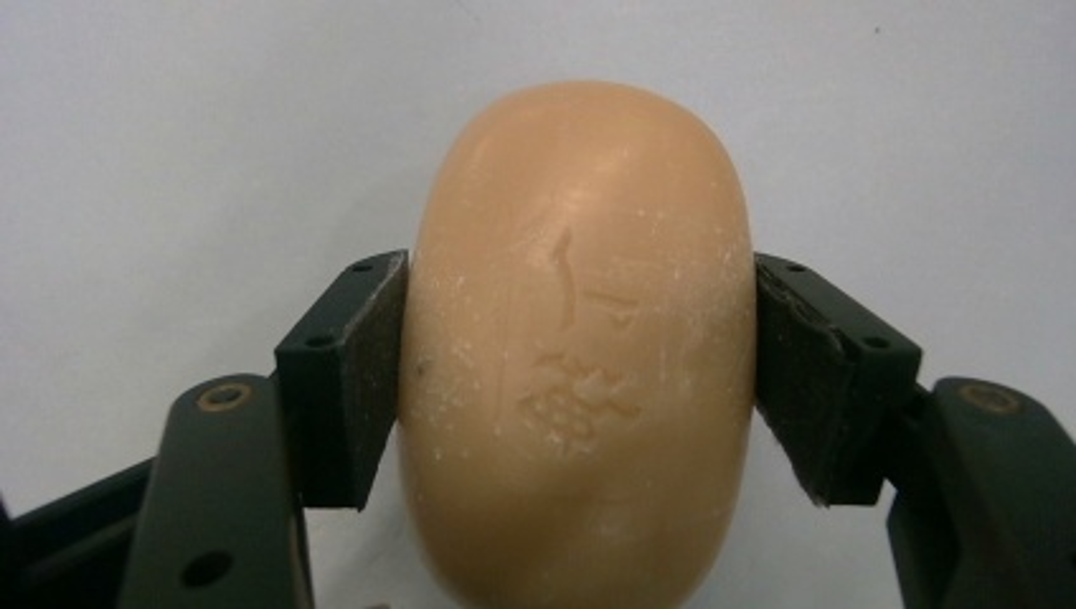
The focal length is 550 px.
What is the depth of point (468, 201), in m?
0.082
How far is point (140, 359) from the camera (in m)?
0.131
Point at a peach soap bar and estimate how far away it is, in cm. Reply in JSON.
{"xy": [577, 366], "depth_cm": 7.5}
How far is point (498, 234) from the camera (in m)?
0.079
